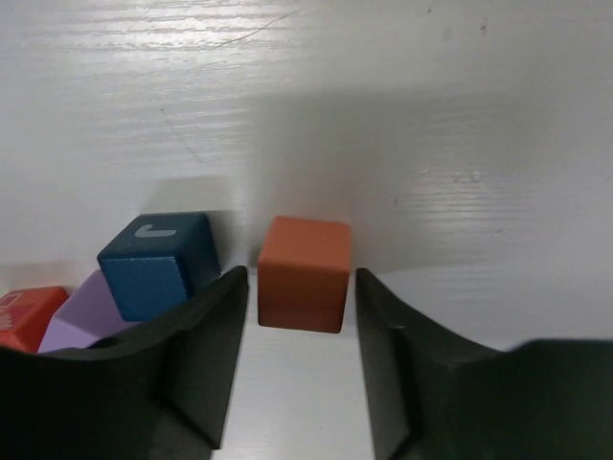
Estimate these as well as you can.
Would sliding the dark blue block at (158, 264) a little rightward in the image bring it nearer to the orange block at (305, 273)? yes
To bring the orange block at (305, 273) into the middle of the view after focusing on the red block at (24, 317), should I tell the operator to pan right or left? right
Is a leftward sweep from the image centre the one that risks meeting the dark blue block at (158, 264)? yes
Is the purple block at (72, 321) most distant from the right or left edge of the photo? right
